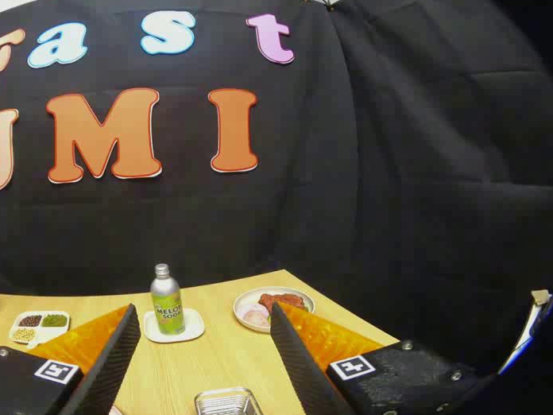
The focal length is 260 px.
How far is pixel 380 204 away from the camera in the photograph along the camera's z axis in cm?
91.1

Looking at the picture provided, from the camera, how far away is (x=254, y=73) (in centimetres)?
79.2

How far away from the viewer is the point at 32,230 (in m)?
0.559

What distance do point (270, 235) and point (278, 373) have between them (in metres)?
0.579

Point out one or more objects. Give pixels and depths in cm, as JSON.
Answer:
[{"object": "white square coaster", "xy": [193, 331], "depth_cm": 49.5}, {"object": "wooden table", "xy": [237, 370], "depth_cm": 38.9}, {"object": "white divided dish", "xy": [40, 326], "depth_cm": 35.5}]

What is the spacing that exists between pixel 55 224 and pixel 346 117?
3.578ft

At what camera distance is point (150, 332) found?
0.467 meters

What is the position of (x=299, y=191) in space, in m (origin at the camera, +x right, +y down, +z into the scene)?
(0.082, -0.062, 0.929)

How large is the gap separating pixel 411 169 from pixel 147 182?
0.853 metres

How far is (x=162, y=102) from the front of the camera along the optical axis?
679mm

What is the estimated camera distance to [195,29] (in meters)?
0.678

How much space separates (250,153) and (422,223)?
640mm

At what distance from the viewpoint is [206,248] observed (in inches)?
32.30

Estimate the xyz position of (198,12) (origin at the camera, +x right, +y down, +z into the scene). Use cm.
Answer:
(-21.5, -82.9, 66.7)

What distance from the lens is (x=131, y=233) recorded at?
709mm

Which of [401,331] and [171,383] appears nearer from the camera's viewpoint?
[171,383]

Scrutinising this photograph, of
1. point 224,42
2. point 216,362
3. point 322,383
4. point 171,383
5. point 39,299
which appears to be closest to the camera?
point 322,383

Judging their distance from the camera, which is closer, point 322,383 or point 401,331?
point 322,383
